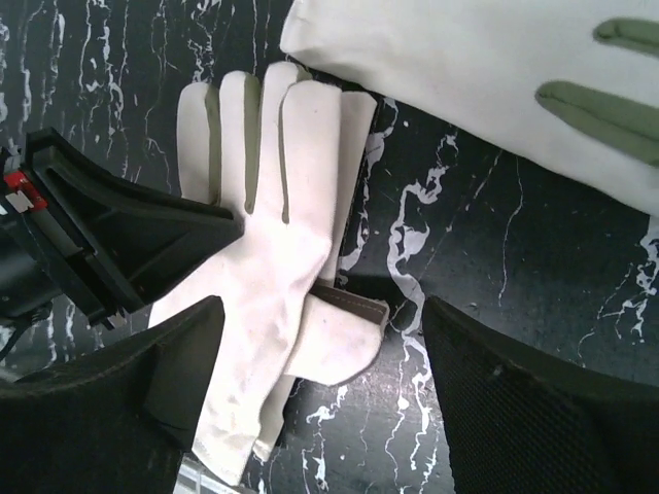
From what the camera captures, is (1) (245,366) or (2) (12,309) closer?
(2) (12,309)

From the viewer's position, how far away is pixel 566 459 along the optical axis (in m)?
0.061

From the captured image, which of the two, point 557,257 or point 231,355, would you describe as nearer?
point 557,257

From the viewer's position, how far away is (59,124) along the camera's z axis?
1.279 ft

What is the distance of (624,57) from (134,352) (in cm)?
23.0

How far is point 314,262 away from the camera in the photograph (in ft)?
0.776

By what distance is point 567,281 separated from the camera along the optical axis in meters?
0.201

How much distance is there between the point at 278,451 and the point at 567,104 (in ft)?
0.912

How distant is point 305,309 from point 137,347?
0.150 meters

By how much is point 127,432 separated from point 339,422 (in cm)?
20.7

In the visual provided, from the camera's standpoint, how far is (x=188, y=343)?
4.36 inches

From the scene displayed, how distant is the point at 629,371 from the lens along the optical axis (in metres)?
0.191

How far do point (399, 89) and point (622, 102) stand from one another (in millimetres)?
108

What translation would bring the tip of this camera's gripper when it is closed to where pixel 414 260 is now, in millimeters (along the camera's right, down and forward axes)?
(52, -14, 87)

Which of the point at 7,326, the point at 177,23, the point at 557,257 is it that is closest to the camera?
the point at 557,257

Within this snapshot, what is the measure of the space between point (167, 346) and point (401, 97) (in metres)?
0.190

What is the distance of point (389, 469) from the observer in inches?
9.80

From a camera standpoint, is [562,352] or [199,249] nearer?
[562,352]

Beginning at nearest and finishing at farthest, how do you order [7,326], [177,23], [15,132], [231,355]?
1. [7,326]
2. [231,355]
3. [177,23]
4. [15,132]

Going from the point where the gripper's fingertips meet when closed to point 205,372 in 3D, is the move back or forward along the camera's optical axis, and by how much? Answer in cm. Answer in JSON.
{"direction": "back", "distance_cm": 2.4}

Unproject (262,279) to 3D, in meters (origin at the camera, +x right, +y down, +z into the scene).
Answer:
(-0.046, 0.019, 0.271)

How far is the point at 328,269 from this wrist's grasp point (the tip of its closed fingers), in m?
0.102

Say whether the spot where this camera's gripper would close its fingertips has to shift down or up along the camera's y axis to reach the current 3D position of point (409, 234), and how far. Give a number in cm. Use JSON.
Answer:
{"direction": "up", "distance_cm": 3.0}

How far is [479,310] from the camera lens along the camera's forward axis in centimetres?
22.1

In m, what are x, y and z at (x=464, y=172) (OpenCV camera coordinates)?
(0.074, -0.043, 0.221)

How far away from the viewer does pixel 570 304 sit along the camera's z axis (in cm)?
20.1

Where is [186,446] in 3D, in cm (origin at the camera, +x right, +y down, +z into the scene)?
(-3.9, 5.4, 11.0)
